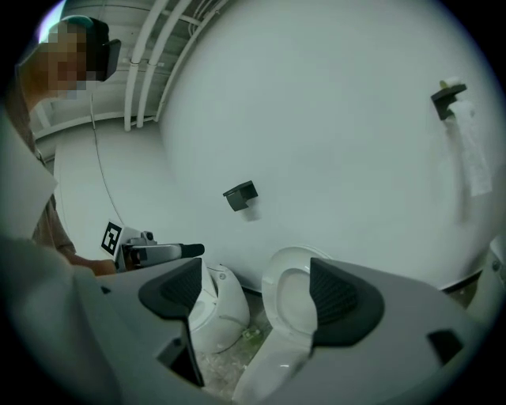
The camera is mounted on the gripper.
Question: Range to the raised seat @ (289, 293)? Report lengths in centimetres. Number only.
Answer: 37.3

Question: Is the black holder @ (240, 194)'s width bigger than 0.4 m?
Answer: No.

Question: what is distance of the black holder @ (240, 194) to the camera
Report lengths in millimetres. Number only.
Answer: 628

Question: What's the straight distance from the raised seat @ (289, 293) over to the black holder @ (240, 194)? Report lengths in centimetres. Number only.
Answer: 50.3

